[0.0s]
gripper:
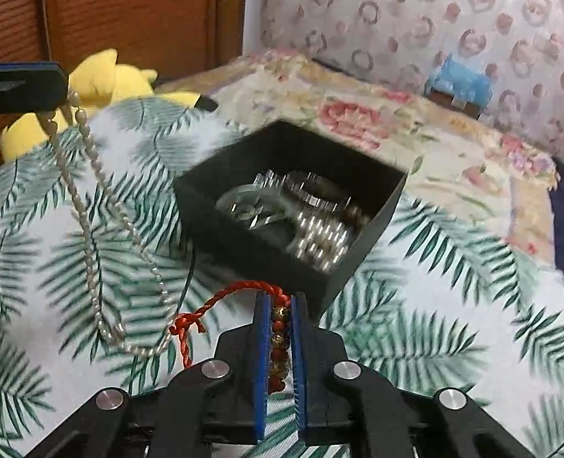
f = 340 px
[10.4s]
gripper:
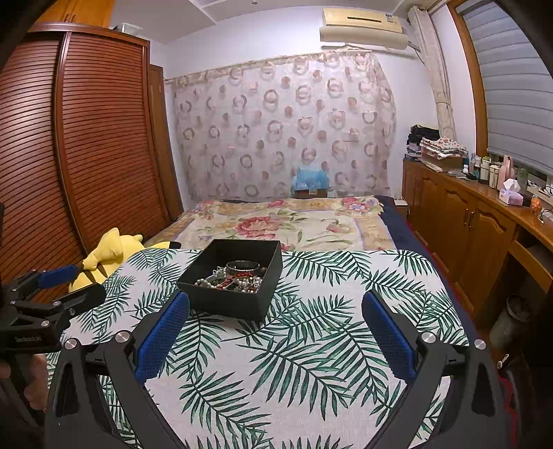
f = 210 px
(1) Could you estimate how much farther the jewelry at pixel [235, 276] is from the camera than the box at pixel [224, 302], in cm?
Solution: 5.2
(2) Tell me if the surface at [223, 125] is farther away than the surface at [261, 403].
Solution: yes
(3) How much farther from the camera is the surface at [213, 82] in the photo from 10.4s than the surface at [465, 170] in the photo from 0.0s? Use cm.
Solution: 83.0
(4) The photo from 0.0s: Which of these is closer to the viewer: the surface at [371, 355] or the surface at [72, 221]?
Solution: surface at [371, 355]
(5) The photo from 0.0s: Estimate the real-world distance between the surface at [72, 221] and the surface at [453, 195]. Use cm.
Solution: 85.3
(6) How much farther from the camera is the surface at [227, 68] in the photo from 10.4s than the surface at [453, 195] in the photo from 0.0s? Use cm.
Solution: 85.3
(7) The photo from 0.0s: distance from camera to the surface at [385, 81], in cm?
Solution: 190.5
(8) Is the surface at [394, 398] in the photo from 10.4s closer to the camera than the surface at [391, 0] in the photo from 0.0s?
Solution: yes
